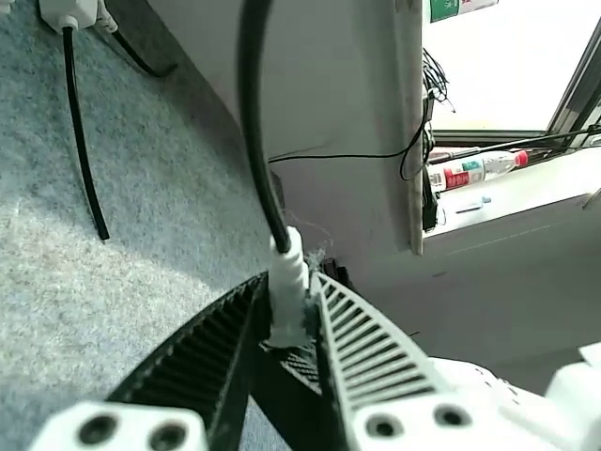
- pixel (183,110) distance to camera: 443 millimeters.
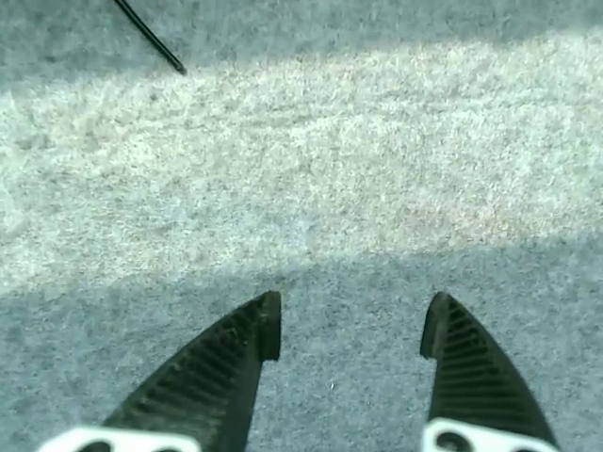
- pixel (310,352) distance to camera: 194 millimeters.
